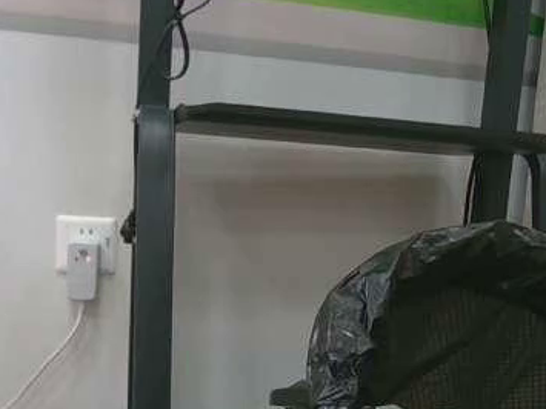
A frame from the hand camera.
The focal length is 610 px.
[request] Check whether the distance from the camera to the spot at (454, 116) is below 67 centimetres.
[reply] no
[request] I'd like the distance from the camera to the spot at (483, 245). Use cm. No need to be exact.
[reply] It's about 24 centimetres away.
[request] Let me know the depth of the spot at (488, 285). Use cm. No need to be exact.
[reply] It's roughly 26 centimetres from the lens.
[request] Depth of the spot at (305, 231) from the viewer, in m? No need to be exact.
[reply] Estimated at 0.99 metres.
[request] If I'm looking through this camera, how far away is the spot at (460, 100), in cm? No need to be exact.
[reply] It's roughly 104 centimetres from the lens.
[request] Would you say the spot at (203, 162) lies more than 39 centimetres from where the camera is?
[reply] yes
